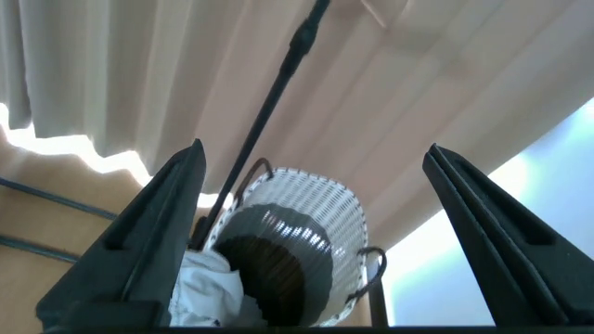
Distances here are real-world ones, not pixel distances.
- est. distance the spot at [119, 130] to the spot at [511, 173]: 1.163 m.
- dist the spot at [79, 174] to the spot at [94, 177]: 0.038 m.
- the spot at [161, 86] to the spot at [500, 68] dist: 0.910 m.
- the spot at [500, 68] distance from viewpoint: 0.789 m.
